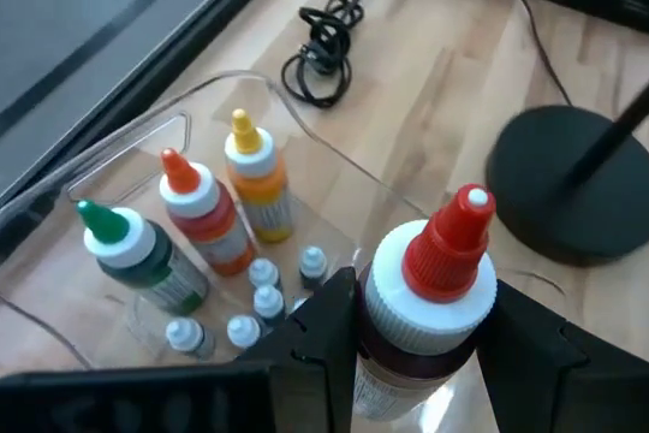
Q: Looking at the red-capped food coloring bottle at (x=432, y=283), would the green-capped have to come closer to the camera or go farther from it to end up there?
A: Closer.
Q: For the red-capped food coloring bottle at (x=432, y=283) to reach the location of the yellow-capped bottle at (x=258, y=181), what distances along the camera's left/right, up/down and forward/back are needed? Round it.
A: 8 centimeters to the left, 4 centimeters up and 15 centimeters forward.
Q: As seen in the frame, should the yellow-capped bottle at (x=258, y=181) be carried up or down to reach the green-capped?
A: Down.
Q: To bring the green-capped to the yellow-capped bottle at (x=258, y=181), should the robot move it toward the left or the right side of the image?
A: Right.
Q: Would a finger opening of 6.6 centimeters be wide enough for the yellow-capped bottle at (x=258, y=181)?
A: Yes.
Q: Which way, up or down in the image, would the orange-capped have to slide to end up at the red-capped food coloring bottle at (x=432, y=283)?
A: Down.
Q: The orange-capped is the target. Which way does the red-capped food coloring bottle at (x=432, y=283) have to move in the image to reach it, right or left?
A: Left.
